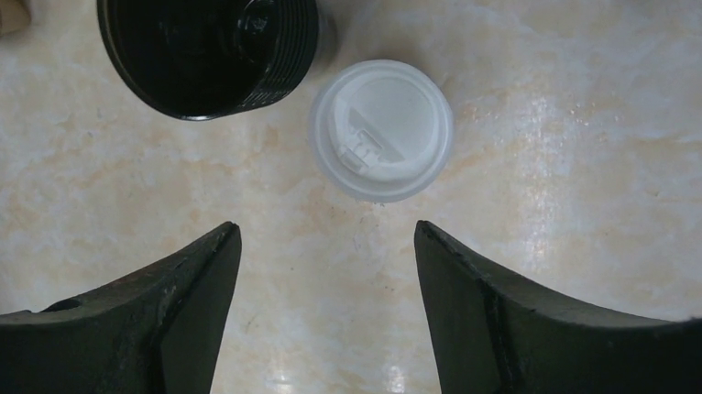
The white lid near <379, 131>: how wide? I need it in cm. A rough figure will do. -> The white lid near <379, 131>: about 9 centimeters.
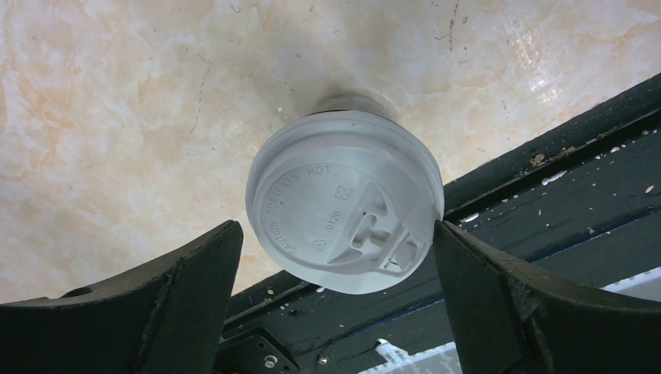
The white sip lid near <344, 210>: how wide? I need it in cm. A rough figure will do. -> The white sip lid near <344, 210>: about 8 centimeters.
